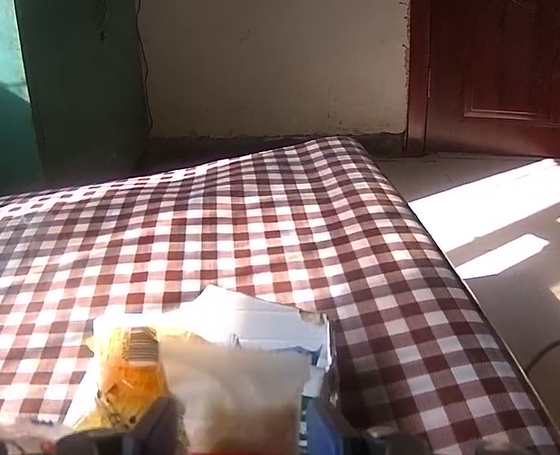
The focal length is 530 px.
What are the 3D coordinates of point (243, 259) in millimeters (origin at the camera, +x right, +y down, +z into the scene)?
(-32, 28, 463)

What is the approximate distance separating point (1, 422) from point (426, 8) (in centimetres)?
163.8

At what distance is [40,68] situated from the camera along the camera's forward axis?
868mm

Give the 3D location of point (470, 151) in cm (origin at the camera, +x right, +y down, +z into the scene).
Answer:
(67.6, -27.9, 178.6)

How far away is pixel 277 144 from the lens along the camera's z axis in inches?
66.99

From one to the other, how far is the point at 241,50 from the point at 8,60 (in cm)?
90.0

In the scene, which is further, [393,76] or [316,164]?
[393,76]

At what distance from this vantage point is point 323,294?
41.0cm

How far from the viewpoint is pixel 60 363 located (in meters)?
0.346

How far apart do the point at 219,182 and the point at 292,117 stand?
116.1cm

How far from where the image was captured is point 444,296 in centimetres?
38.5

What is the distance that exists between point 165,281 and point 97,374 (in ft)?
0.428

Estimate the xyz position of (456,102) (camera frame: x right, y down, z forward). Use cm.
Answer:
(60.0, -43.5, 170.0)

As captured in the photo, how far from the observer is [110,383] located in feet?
0.853

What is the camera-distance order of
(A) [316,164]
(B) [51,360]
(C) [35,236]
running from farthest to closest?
(A) [316,164], (C) [35,236], (B) [51,360]

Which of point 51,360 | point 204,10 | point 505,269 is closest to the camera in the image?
point 51,360

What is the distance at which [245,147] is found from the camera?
168.7cm

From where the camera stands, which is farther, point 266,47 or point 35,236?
point 266,47

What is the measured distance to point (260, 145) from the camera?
5.564 ft

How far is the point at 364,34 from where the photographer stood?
158.9cm

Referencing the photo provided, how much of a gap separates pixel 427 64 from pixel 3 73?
1291mm

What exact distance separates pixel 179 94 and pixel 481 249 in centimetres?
102.5

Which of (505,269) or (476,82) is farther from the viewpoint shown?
(476,82)
